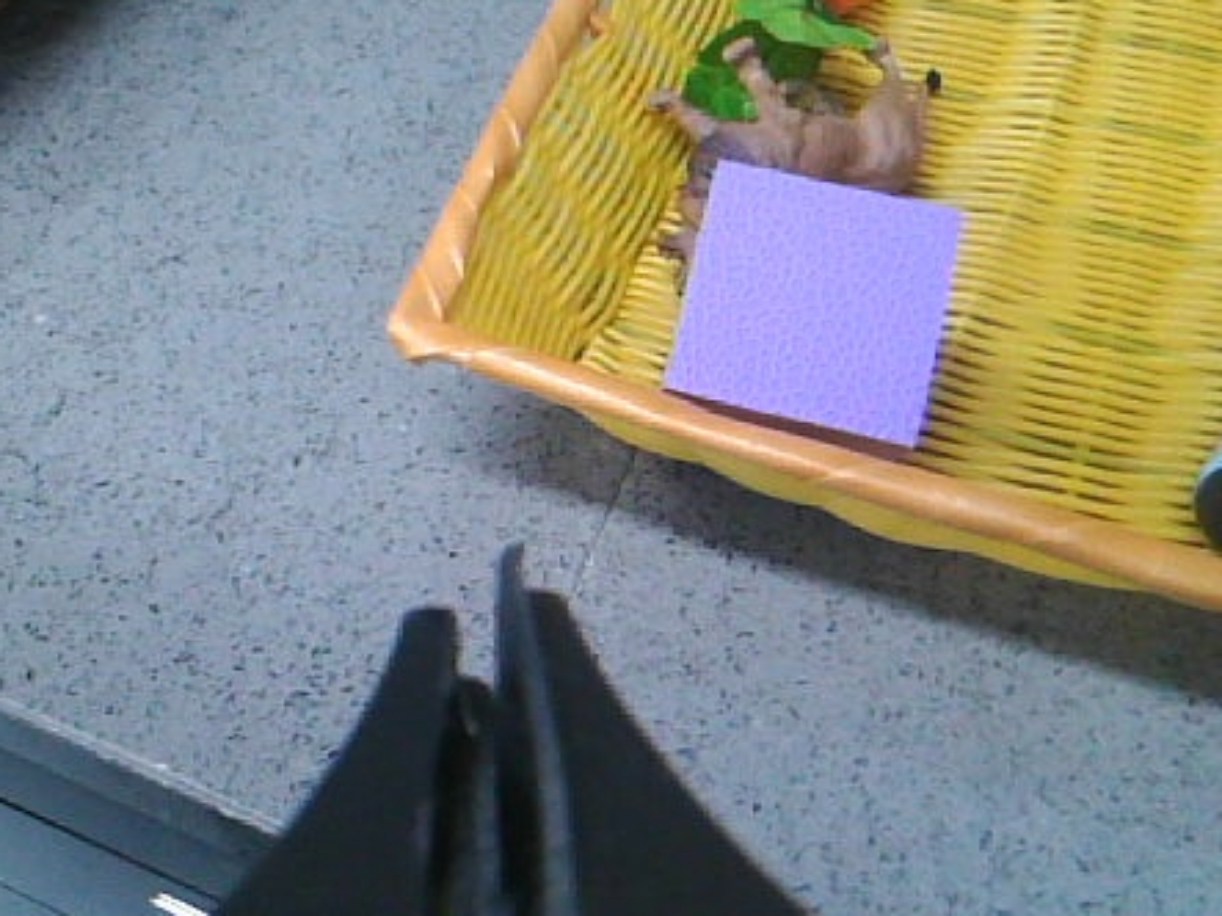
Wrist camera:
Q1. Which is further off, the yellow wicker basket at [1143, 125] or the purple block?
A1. yellow wicker basket

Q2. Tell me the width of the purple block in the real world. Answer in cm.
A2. 6.0

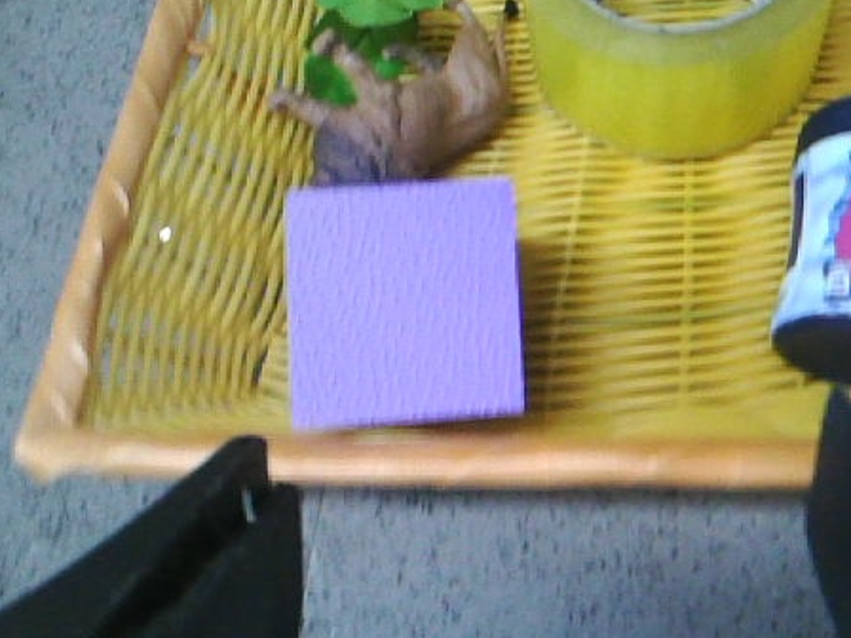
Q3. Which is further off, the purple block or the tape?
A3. tape

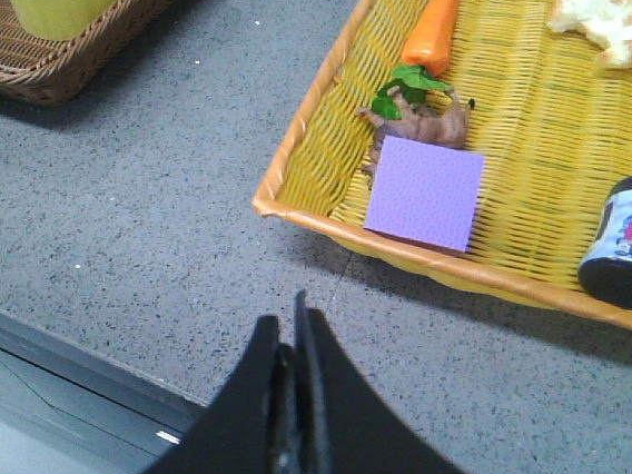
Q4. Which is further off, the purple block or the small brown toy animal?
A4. small brown toy animal

